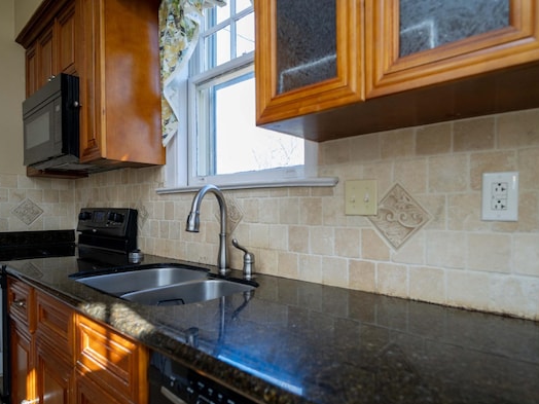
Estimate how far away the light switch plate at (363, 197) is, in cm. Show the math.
Edge pixels: (361, 179), (361, 215)
Actual span ≈ 11.7 cm
Apparent span = 215 − 179 = 36 px
Focal length ≈ 350 px
Distance from the camera = focal length × actual span ÷ apparent span = 350 × 11.7 ÷ 36 = 113.7 cm
